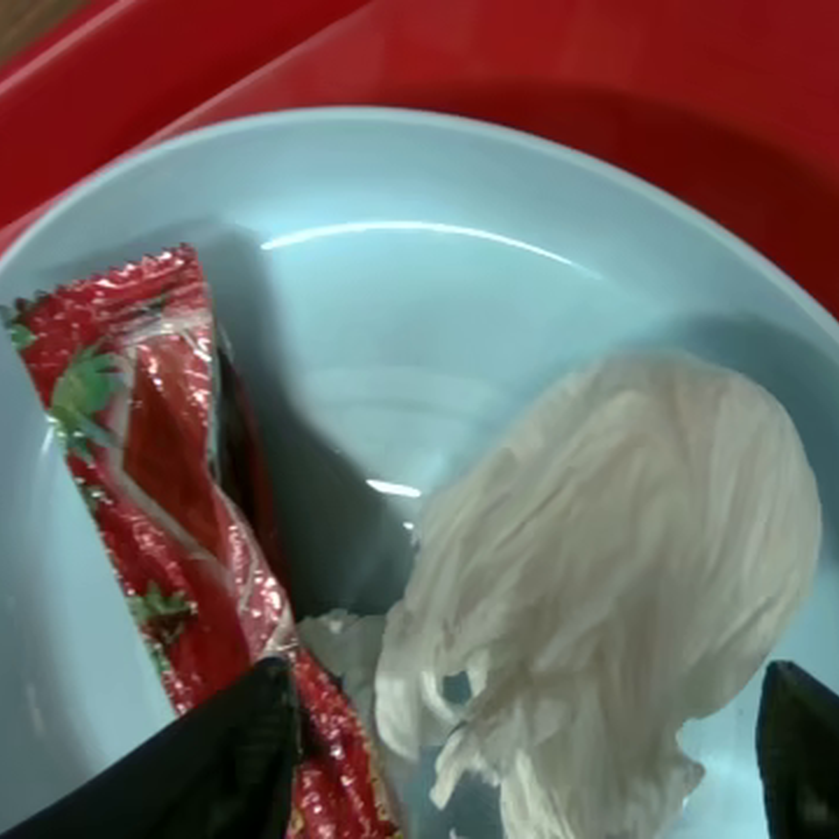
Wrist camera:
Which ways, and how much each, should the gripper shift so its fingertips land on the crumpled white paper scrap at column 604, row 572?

right 0.4in, up 0.4in, forward 0.4in

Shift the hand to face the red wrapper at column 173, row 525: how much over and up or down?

left 2.2in, up 0.2in

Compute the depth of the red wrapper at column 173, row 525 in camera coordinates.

~4.8in

